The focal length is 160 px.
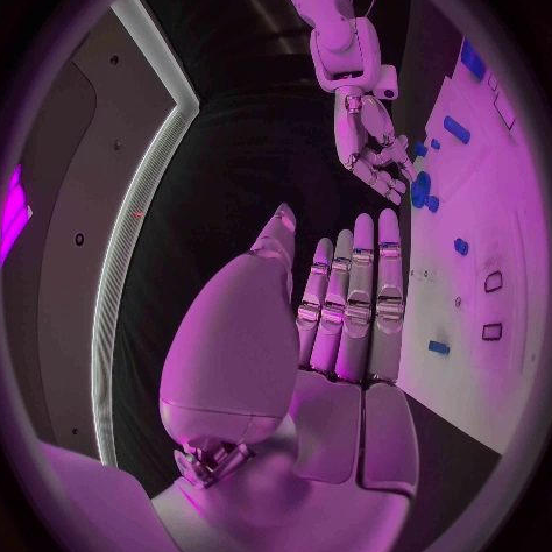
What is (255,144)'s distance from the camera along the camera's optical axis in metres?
0.848

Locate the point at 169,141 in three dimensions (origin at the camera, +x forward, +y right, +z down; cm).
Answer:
(107.9, -100.1, -101.2)

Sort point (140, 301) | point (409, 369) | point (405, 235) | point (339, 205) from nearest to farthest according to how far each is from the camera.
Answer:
point (409, 369), point (405, 235), point (339, 205), point (140, 301)

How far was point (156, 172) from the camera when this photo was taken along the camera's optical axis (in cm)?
106.7

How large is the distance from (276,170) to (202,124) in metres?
0.996

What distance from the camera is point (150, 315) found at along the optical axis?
2.873 ft

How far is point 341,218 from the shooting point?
0.656 meters

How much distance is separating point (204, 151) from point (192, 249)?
64.3 cm

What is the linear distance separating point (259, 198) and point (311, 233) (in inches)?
12.19

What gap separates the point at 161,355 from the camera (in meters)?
0.802

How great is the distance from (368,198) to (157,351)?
139.7 centimetres

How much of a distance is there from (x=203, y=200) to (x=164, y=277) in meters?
0.469

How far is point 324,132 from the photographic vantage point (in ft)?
2.460

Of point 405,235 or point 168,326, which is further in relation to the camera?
point 168,326

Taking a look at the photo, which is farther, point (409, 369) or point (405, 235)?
point (405, 235)

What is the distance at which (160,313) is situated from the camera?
2.791ft

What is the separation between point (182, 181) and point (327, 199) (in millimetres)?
1043

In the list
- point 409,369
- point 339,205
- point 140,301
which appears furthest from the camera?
point 140,301

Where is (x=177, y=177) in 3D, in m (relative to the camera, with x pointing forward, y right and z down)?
(1.027, -0.784, -0.628)

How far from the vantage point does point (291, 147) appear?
779mm

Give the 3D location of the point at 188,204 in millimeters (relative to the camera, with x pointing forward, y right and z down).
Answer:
(923, -587, -383)

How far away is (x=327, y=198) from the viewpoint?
68.4 cm

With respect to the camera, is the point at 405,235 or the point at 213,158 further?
the point at 213,158
